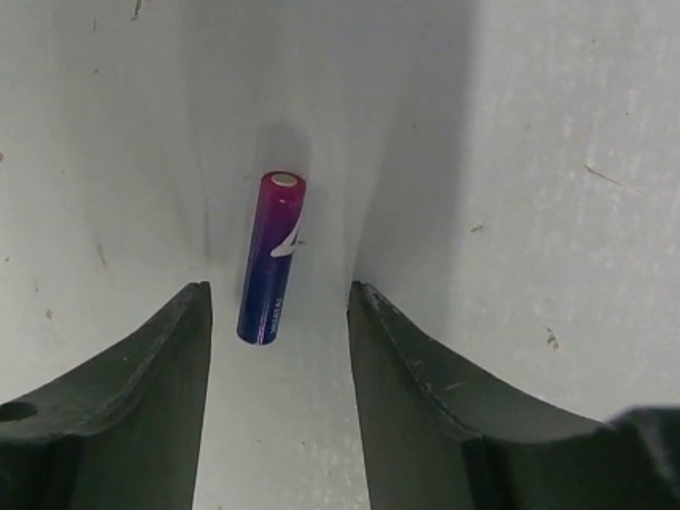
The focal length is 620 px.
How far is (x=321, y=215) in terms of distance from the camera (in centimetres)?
14.3

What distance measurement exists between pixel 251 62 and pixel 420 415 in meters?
0.08

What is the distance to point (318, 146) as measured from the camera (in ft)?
0.45

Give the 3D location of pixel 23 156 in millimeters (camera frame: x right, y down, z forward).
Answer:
(-80, -25, 149)

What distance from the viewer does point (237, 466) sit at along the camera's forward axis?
186mm

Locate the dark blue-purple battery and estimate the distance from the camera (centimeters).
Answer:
[270,255], 14.2 centimeters

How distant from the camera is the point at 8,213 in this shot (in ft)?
0.52

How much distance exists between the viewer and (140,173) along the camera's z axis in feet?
0.48

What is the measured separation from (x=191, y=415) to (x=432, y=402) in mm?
53

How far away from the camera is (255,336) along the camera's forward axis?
15.4cm

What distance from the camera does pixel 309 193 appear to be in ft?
0.46

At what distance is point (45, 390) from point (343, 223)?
77mm

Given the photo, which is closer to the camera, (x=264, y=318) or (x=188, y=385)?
(x=188, y=385)

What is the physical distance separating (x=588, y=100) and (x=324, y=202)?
58mm

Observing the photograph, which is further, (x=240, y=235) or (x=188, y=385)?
(x=240, y=235)

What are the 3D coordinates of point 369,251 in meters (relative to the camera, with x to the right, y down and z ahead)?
(0.007, -0.001, 0.146)

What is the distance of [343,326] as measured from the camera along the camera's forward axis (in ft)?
0.51

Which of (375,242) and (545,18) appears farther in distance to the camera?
(375,242)
